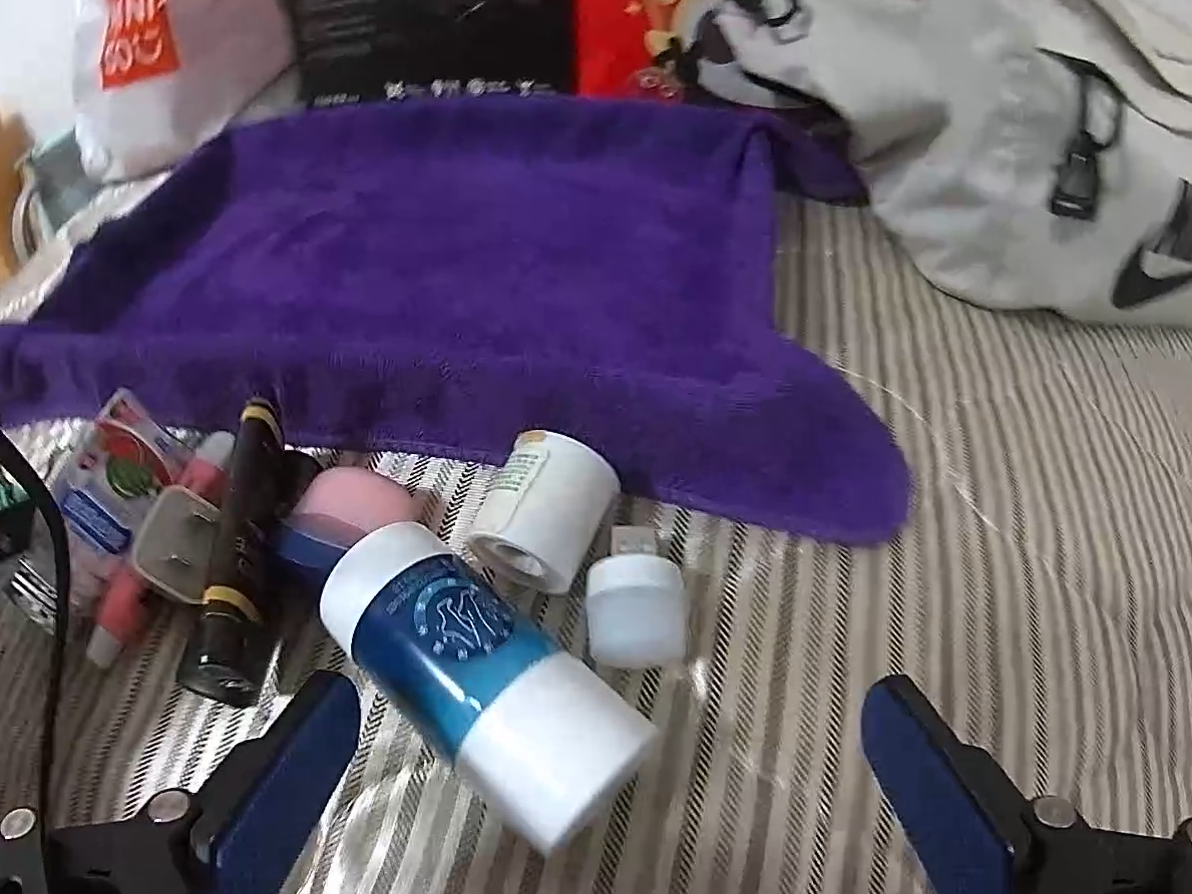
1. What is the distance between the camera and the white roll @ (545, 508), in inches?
Close to 5.6 inches.
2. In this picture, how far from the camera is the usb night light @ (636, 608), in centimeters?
13.6 centimeters or so.
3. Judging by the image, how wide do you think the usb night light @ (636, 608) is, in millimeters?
About 24 millimeters, judging by the image.
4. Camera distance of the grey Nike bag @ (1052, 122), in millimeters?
The camera is 155 millimeters from the grey Nike bag @ (1052, 122).
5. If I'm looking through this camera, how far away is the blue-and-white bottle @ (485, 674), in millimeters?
Around 111 millimeters.
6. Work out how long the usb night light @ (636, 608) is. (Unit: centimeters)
It measures roughly 3.6 centimeters.
